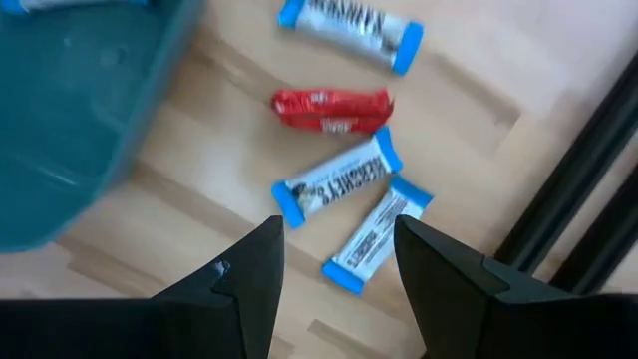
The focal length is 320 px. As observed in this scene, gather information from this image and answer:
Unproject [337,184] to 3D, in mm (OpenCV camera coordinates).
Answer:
(14, 6, 226)

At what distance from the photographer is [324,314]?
10.00 inches

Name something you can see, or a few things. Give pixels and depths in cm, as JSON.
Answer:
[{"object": "teal basket", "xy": [69, 110], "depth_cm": 21.9}, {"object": "red bar", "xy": [332, 108], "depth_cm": 21.1}]

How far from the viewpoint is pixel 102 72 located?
21.5cm

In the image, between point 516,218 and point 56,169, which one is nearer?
point 56,169

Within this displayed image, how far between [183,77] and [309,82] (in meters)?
0.086

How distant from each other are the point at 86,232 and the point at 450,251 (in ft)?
0.850

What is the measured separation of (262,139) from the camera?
229 mm

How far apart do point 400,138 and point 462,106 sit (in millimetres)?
49

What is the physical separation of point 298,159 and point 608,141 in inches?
8.63

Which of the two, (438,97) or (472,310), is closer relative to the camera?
(472,310)

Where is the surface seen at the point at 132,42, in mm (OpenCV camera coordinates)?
(-122, -89, 212)

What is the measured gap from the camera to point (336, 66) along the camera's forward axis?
22.3 cm

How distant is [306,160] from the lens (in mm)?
233

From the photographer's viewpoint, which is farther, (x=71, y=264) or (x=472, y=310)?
(x=71, y=264)

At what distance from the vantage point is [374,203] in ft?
0.789

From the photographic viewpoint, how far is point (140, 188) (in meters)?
0.233

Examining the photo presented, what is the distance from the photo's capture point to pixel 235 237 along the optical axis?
9.49 inches
